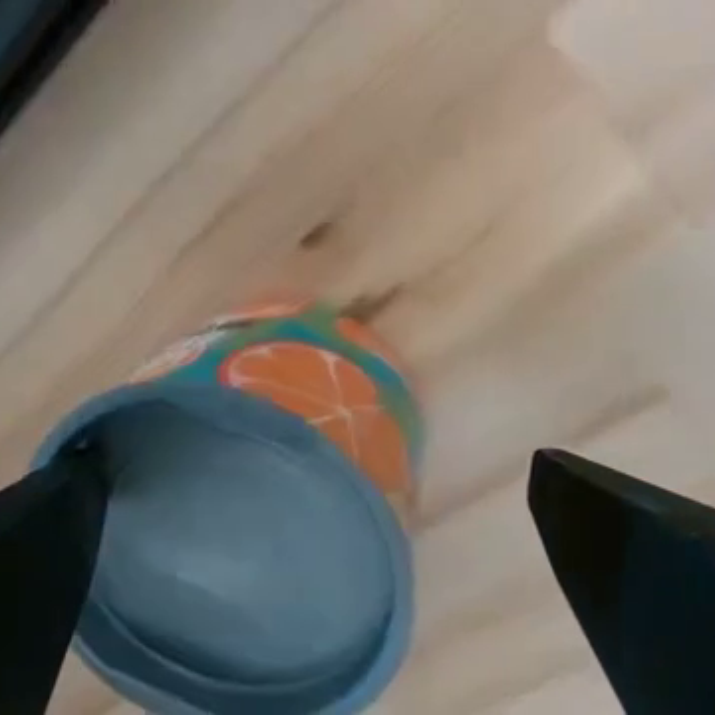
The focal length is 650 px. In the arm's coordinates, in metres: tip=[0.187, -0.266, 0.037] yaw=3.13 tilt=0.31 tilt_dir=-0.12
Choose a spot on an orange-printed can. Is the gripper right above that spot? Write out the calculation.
Orange-printed can: at (235, 547)
Spot straight below the gripper: (330, 471)
Gap right in the image: about -0.015 m
Gap up in the image: about -0.013 m
Image right, in the arm's axes = (cos(yaw), sin(yaw)) = (cos(3.13), sin(3.13)) = (-1.000, 0.012)
Image up, in the arm's axes = (-sin(yaw), cos(yaw)) = (-0.012, -1.000)
Move = gap right * image right + gap up * image up = -0.015 * (-1.000, 0.012) + (-0.013) * (-0.012, -1.000) = (0.015, 0.013) m
New position = tip + move = (0.187, -0.266) + (0.015, 0.013) = (0.202, -0.253) m
Length of the move = sqrt(0.015^2 + 0.013^2) = 0.01985 m
Lined up (within 0.02 m)? 0.01985 < 0.02, so yes
